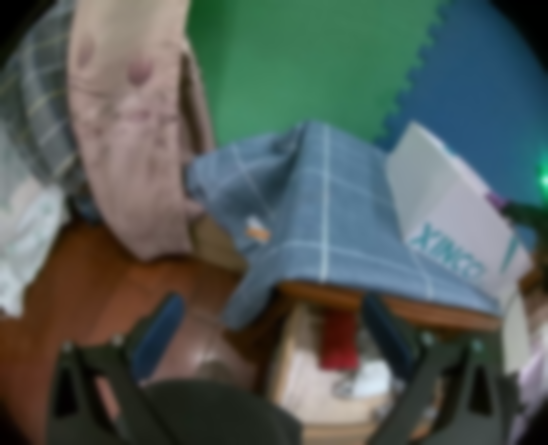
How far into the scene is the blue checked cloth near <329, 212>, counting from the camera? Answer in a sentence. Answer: From where the picture was taken, the blue checked cloth near <329, 212> is about 217 mm away.
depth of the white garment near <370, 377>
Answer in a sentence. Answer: Along the camera's viewing axis, the white garment near <370, 377> is 311 mm out.
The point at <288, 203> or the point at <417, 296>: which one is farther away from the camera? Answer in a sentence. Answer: Out of the point at <288, 203> and the point at <417, 296>, the one further from the camera is the point at <288, 203>.
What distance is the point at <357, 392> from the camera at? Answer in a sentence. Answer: The camera sees the point at <357, 392> at a depth of 288 mm.
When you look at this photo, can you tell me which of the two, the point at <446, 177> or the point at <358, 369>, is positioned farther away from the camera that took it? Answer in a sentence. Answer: Looking at the point at <446, 177> and the point at <358, 369>, the one further back is the point at <358, 369>.
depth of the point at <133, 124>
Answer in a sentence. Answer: Relative to the camera, the point at <133, 124> sits at a depth of 352 mm.
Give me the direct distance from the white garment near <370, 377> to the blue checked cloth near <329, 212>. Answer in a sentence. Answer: From the white garment near <370, 377> to the blue checked cloth near <329, 212> it is 348 mm.
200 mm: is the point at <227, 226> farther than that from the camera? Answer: Yes
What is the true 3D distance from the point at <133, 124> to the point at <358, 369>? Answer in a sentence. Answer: Measured in 3D, the distance from the point at <133, 124> to the point at <358, 369> is 698 mm.
